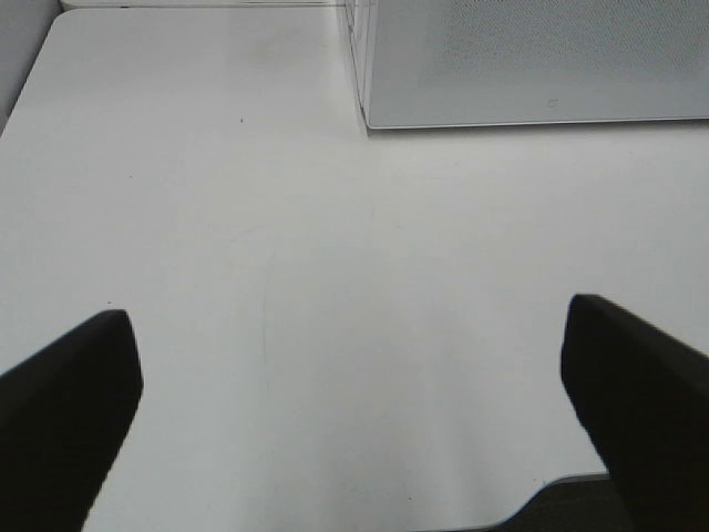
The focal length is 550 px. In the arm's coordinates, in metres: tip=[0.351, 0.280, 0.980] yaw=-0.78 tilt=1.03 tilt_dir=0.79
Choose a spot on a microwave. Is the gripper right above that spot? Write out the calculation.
Microwave: pixel (439, 63)
Spot straight below the gripper: below the picture
Error right in the picture ≈ 0.080 m
Error up in the picture ≈ 0.370 m
Picture right, in the arm's axes = (cos(yaw), sin(yaw)) = (cos(-0.78), sin(-0.78)) = (0.711, -0.703)
Picture up, in the arm's axes = (-sin(yaw), cos(yaw)) = (0.703, 0.711)
Move = error right * picture right + error up * picture up = 0.080 * (0.711, -0.703) + 0.370 * (0.703, 0.711) = (0.317, 0.207) m
New position = tip + move = (0.351, 0.280) + (0.317, 0.207) = (0.668, 0.487) m
Distance to move = sqrt(0.317^2 + 0.207^2) = 0.379 m
Lined up (within 0.02 m)? 0.379 >= 0.02, so no
